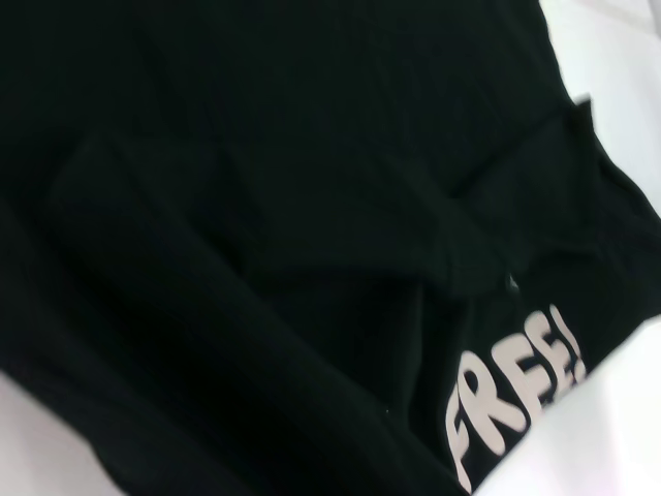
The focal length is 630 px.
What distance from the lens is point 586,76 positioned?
57.7 centimetres

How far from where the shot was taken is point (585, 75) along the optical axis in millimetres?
576

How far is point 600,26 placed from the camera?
645 mm

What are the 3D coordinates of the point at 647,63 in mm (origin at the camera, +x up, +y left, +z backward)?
(213, -366, -718)

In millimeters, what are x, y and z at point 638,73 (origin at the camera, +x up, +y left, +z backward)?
(192, -341, -687)

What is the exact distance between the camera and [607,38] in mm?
649

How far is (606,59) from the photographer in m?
0.629

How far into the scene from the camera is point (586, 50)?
0.597m

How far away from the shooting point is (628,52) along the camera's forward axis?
0.683 metres

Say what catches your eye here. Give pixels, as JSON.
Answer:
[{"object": "black shirt", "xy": [259, 207]}, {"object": "lettering", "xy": [523, 385]}]

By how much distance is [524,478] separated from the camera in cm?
33.7
